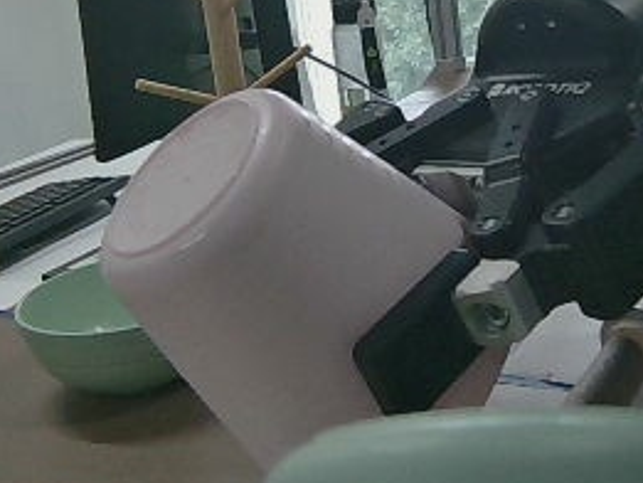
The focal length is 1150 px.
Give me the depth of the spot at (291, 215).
26 centimeters.
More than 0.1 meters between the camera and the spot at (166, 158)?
Yep.
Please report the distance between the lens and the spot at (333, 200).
27 centimeters.
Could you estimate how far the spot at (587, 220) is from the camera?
27 centimeters.
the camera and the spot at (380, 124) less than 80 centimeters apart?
Yep.
